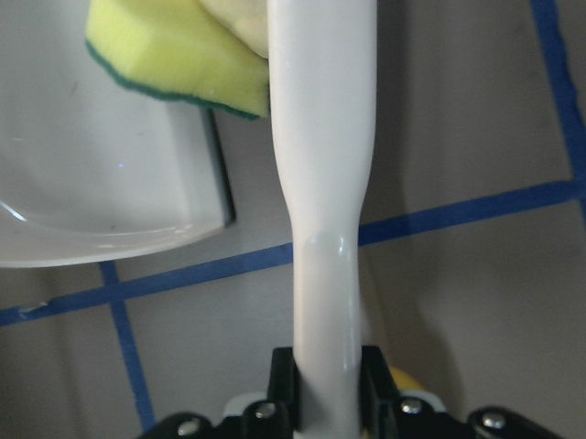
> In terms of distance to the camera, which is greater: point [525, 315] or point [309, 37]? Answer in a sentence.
From the camera's viewpoint, the farther of point [525, 315] and point [309, 37] is point [525, 315].
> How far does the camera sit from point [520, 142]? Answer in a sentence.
The camera depth at point [520, 142] is 18.5 cm.
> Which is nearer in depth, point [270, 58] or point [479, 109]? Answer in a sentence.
Comparing how far point [270, 58] and point [479, 109] are from the camera, the nearer is point [270, 58].
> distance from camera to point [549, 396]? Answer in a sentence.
From where the picture was taken, point [549, 396] is about 19.0 cm away.
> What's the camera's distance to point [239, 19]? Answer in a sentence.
Relative to the camera, point [239, 19] sits at a depth of 16.4 cm.
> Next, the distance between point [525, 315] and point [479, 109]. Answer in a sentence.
Point [479, 109] lies at a distance from point [525, 315] of about 9.4 cm.
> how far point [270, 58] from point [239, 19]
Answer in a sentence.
The Euclidean distance from point [270, 58] to point [239, 19] measures 2.5 cm.
